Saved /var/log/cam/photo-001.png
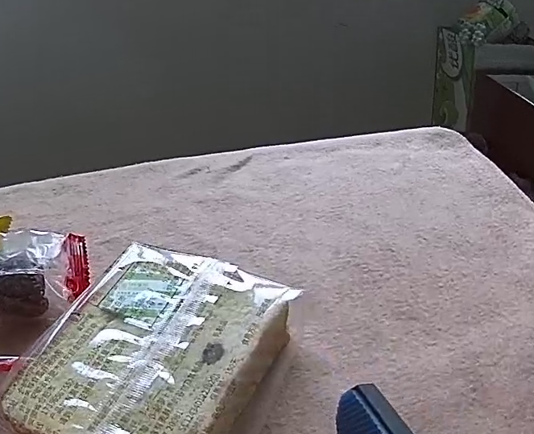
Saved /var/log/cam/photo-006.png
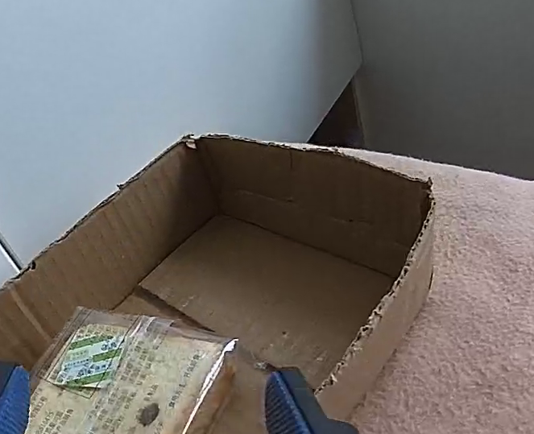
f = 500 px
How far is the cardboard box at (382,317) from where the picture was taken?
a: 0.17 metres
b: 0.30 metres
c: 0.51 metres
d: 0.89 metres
a
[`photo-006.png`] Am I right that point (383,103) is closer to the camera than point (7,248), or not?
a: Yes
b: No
b
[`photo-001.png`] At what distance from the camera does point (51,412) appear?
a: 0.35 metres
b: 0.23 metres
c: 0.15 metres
c
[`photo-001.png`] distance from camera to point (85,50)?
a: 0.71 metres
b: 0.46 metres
a
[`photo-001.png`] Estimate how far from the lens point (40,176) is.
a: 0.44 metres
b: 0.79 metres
b
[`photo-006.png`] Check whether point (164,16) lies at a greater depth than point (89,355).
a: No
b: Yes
b
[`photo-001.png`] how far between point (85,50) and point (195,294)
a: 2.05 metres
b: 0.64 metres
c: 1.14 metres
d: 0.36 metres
b
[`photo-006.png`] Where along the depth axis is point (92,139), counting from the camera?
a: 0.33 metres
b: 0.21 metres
a
